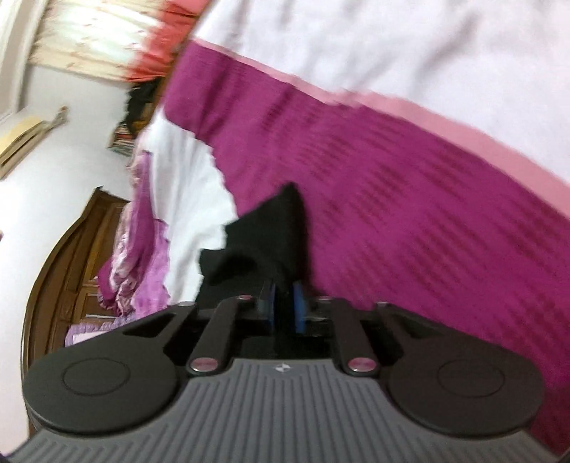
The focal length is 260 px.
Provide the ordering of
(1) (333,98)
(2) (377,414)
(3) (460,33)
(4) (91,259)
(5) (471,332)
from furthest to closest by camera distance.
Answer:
(4) (91,259)
(1) (333,98)
(3) (460,33)
(5) (471,332)
(2) (377,414)

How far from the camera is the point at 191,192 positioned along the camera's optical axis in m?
0.544

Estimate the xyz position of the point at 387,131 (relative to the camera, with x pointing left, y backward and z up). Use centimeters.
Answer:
(-6.8, -15.9, 6.0)

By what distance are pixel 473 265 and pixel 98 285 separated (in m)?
1.511

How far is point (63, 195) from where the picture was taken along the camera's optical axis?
5.153 ft

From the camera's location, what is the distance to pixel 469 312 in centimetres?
9.2

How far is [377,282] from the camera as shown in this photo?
140 mm

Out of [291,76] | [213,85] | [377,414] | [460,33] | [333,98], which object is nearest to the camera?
[377,414]

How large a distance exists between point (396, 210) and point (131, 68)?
272.6 centimetres

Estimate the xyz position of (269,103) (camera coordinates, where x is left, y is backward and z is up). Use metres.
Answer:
(0.019, -0.336, 0.164)

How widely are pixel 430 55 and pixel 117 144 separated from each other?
290.3cm

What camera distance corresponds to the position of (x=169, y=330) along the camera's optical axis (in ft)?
0.234

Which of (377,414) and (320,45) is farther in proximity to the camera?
(320,45)

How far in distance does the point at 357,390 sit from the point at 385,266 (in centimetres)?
10.0

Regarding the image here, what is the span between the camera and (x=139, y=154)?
0.728 m

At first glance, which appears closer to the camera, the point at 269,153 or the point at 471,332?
the point at 471,332

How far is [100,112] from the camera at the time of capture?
214.0 cm

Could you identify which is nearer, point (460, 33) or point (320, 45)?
point (460, 33)

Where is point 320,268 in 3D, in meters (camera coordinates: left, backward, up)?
(-0.025, -0.181, -0.031)

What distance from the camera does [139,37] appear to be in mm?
1790

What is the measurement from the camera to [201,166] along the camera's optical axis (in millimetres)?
519

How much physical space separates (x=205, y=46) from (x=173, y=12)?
6.826 ft

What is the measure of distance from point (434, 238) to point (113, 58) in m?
2.865
